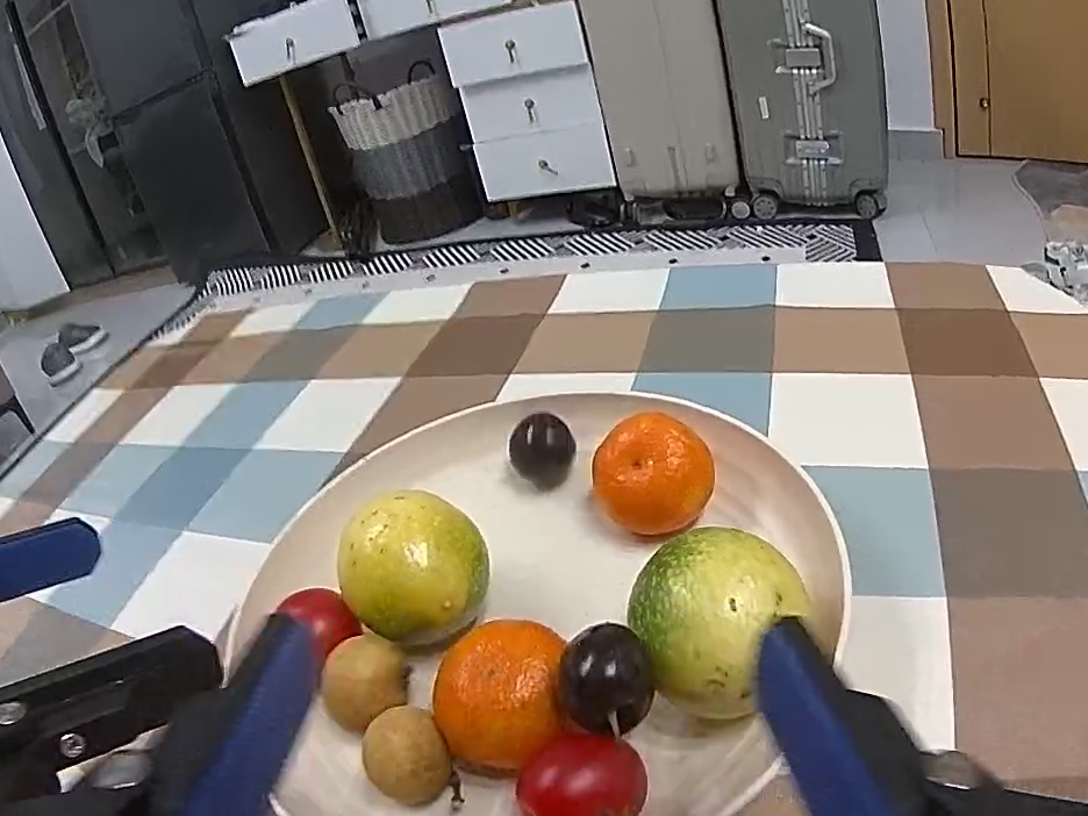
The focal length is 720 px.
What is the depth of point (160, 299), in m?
2.317
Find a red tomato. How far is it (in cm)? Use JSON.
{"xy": [582, 788], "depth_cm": 14.9}
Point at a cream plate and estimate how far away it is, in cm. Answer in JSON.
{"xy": [563, 567], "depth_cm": 24.1}
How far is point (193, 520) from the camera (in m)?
0.325
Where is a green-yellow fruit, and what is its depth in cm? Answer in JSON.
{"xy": [711, 588], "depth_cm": 16.3}
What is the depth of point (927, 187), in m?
1.560
